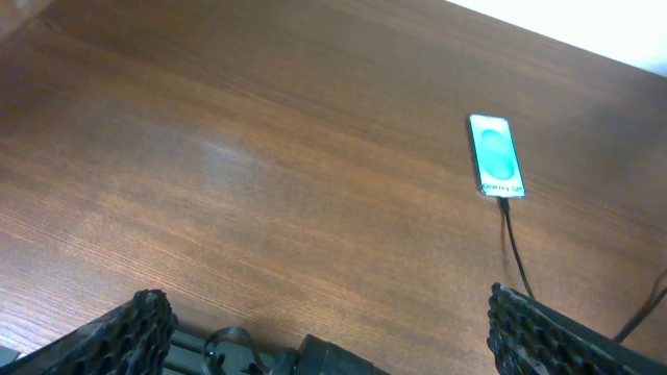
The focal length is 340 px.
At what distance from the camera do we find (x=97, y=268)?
0.364 metres

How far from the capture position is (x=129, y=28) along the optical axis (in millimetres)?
524

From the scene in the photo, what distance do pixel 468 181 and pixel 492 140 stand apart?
9.5 centimetres

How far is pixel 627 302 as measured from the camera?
0.457m

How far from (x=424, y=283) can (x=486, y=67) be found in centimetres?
44.1

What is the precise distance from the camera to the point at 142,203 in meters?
0.404

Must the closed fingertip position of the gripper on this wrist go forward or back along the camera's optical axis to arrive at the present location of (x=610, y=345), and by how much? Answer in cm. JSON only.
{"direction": "back", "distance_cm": 3.3}

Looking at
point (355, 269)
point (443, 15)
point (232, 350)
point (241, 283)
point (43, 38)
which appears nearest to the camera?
point (232, 350)

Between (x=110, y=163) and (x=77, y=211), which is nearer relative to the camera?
(x=77, y=211)

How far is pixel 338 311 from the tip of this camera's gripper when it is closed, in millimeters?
312

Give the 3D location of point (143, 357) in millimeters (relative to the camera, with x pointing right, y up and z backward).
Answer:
(-47, -42, -83)

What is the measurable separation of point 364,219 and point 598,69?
2.075ft

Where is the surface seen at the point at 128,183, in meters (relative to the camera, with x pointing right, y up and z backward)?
(-0.252, 0.005, -0.412)

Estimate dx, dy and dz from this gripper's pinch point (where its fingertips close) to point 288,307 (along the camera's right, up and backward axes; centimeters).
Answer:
(-5.1, -10.1, -28.5)

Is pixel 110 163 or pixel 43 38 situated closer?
pixel 110 163

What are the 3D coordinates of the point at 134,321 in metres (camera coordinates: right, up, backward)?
(-0.047, -0.031, -0.079)

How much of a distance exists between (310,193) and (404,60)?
0.319m

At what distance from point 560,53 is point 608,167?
0.273 meters

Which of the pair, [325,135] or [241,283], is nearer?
[241,283]

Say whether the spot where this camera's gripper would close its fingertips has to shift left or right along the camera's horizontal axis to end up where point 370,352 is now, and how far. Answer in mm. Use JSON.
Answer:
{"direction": "right", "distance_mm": 41}

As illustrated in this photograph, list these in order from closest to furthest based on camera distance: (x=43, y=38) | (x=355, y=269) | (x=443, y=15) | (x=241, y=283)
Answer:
(x=241, y=283), (x=355, y=269), (x=43, y=38), (x=443, y=15)

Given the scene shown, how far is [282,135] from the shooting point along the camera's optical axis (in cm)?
48.3

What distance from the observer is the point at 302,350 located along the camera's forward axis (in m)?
0.220

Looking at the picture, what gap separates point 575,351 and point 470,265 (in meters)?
0.406

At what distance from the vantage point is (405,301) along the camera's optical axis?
406mm

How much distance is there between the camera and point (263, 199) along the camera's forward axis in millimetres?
433

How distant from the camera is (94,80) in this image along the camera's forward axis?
0.469m
